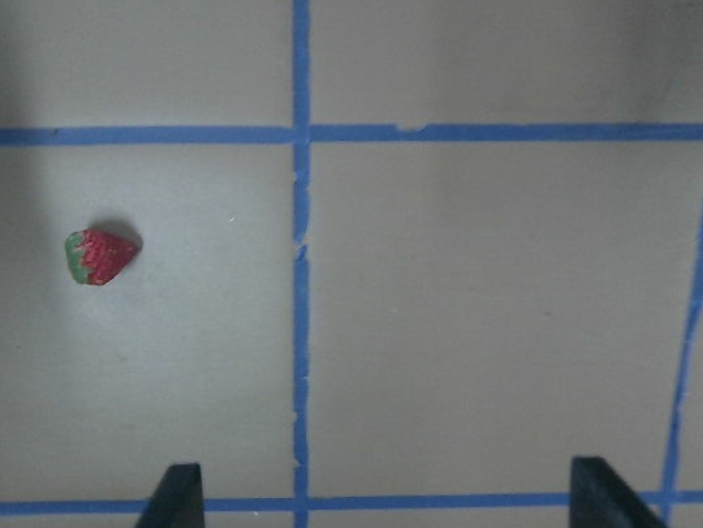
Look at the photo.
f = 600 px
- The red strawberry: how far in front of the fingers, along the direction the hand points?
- 18.8 centimetres
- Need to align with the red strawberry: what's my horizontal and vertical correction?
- left by 15.0 centimetres / up by 3.9 centimetres
